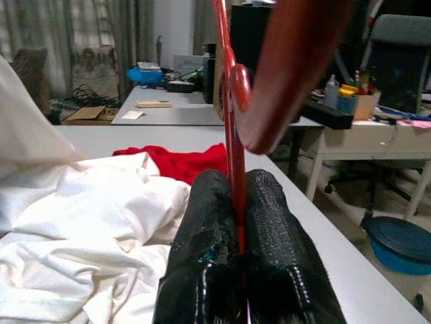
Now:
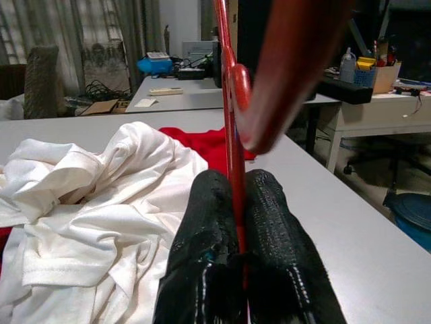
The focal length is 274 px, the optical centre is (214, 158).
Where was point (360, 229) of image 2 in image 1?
[333, 261]
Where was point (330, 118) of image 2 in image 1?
[312, 141]
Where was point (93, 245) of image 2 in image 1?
[69, 278]
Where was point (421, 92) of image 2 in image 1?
[398, 121]
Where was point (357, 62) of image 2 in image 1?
[340, 89]
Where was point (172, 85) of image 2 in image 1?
[161, 97]
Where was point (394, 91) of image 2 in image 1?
[374, 118]
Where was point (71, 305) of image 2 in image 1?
out of view
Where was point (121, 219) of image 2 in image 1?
[100, 251]
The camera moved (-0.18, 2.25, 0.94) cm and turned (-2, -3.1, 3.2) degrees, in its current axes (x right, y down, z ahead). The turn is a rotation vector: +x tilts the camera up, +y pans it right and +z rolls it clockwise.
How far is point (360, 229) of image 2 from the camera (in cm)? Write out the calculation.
Same point in image 1: (333, 261)
Lens distortion: small
Without the rotation = (333, 261) rotated by (2, 3.1, -3.2) degrees = (355, 245)
Parallax in y = 245 - 229 = 16 px
Pixels from centre = 245 - 158 = 87 px
Depth = (focal length * move down - pixels from centre * move ahead) / parallax = (274 * 2.25 - 87 * 0.94) / 16 = (616.5 - 81.78) / 16 = 534.72 / 16 = 33.4 cm
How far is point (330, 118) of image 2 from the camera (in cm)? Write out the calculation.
Same point in image 1: (312, 141)
Lens distortion: small
Without the rotation = (312, 141) rotated by (2, 3.1, -3.2) degrees = (328, 125)
Parallax in y = 125 - 118 = 7 px, too small to triangulate
Depth by eye ~ 98.9 cm
